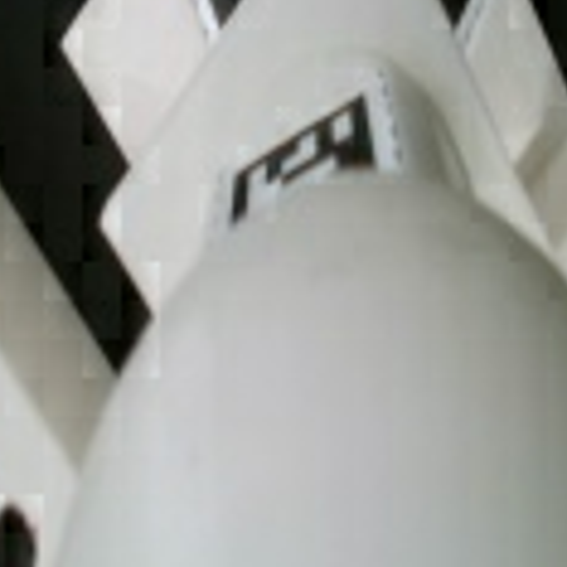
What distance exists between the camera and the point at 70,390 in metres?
0.183

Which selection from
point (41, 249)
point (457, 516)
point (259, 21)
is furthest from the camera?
point (41, 249)

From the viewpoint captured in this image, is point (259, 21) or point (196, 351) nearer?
point (196, 351)

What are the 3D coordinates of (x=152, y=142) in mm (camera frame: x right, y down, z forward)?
(-22, -13, 127)

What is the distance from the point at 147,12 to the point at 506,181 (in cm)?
8.4

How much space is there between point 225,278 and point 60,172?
5.46 inches

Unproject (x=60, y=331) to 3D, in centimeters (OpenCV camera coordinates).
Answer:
(-5.3, 0.6, 18.8)

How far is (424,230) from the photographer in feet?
0.202

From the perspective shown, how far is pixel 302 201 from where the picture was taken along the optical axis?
6.6 centimetres

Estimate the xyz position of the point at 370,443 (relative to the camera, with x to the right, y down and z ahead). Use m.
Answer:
(0.006, 0.006, 0.052)

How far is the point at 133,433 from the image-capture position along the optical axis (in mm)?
60

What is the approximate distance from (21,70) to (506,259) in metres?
0.150

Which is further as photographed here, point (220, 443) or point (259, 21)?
point (259, 21)

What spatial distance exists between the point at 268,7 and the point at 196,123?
0.053 ft

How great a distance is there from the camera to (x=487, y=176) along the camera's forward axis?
126mm

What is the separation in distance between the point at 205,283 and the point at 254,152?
0.051m

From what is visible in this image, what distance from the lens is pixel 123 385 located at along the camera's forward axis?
0.065 meters

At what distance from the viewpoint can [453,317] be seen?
57mm

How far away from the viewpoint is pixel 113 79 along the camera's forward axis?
6.90 inches

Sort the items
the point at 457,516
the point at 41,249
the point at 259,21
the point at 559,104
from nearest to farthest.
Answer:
the point at 457,516 → the point at 259,21 → the point at 559,104 → the point at 41,249

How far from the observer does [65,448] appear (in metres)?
0.176

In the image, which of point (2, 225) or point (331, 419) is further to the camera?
point (2, 225)
